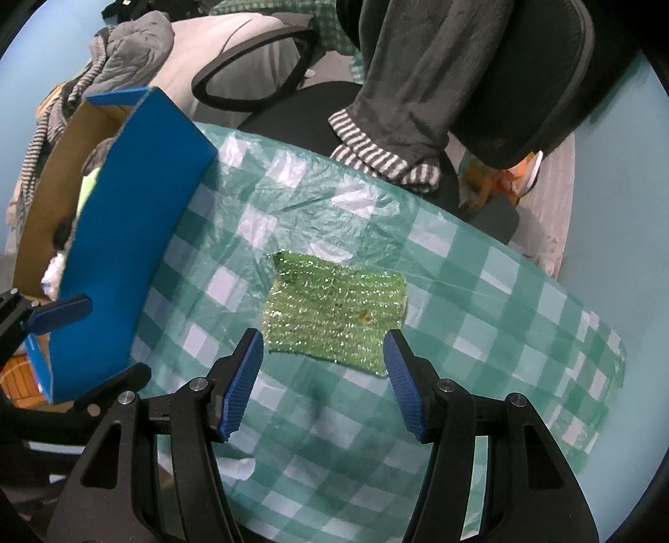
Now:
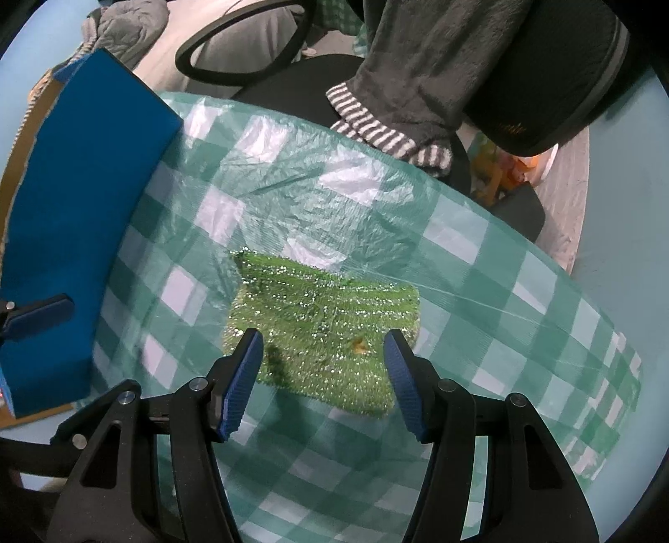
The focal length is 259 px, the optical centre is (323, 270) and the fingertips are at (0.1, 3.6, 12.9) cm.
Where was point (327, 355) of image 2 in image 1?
[342, 324]
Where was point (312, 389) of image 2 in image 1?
[331, 352]
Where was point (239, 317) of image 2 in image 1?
[275, 301]
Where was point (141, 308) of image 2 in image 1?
[187, 301]
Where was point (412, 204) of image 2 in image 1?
[399, 216]
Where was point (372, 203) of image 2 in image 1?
[370, 216]
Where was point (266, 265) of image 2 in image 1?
[298, 260]
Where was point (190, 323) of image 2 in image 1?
[233, 310]
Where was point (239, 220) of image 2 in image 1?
[272, 231]
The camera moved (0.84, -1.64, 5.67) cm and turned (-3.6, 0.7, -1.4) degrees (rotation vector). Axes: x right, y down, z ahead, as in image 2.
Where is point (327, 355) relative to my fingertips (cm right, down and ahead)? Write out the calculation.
Match in image 1: (342, 324)
Lens distortion: small
With the camera's turn undone = (342, 324) rotated by (3.6, -0.7, 1.4) degrees = (338, 308)
Shift in y = 308 - 355 = -47 px
Pixels from centre = 308 - 270 = 38 px
Depth = (focal length * move down - pixels from centre * move ahead) / shift = (259 * (-1.64) - 38 * 5.67) / (-47) = (-424.76 - 215.46) / (-47) = -640.22 / (-47) = 13.6 cm
Right of the camera ≈ 0.2 cm
Down from the camera ≈ 4.7 cm
Offset = (right, down, depth) - fingertips = (0.2, 4.7, 13.6) - (0.1, 3.6, 12.9) = (0.1, 1.1, 0.7) cm
If I closed now, would that point be between the fingertips? maybe
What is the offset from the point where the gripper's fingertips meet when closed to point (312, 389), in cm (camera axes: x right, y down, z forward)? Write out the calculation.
Match in image 1: (331, 352)
Lens distortion: too large to triangulate
Depth by eye ≈ 13.5 cm
Right of the camera ≈ -0.7 cm
Down from the camera ≈ 6.8 cm
Offset = (right, down, depth) - fingertips = (-0.7, 6.8, 13.5) - (0.1, 3.6, 12.9) = (-0.8, 3.2, 0.6) cm
If I closed now, would that point be between the fingertips? no
